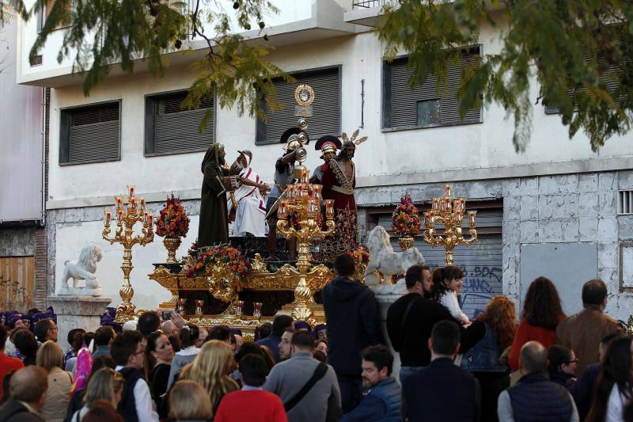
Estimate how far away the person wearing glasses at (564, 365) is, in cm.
833.6
